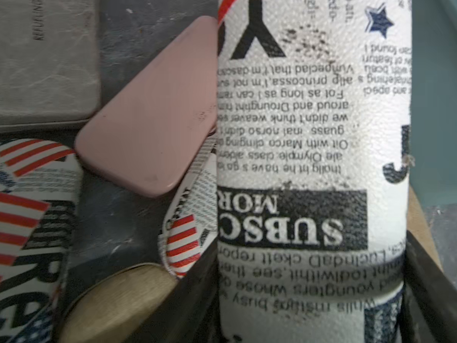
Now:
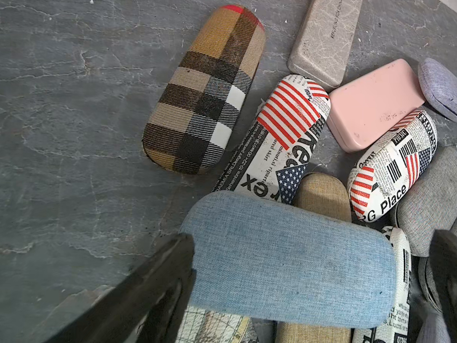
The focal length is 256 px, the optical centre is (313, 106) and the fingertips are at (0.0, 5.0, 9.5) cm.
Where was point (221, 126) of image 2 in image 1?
out of view
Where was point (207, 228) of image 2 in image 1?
out of view
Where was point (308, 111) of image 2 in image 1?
[12, 216]
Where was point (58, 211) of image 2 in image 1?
out of view
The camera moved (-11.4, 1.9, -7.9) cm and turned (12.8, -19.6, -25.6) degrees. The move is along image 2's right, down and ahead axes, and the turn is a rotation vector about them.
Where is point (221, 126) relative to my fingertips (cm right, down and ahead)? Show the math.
Same point in image 1: out of view, so can't triangulate
Estimated depth ≈ 20.4 cm
Right of the camera = (x - centre x) * depth / focal length = (221 - 313) * 20.4 / 256 = -7.3 cm
Down from the camera = (y - centre y) * depth / focal length = (126 - 106) * 20.4 / 256 = 1.6 cm
From the fingertips = (right, down, depth) - fingertips = (-7.3, 1.6, 20.4) - (0.0, 5.0, 9.5) = (-7.3, -3.4, 10.9) cm
Between the fingers? no
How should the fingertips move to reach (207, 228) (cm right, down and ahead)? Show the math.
Same point in image 1: out of view, so can't triangulate
Estimated depth ≈ 15.0 cm
Right of the camera ≈ -6.2 cm
Down from the camera ≈ 6.7 cm
From the fingertips = (right, down, depth) - fingertips = (-6.2, 6.7, 15.0) - (0.0, 5.0, 9.5) = (-6.2, 1.7, 5.5) cm
Between the fingers? no
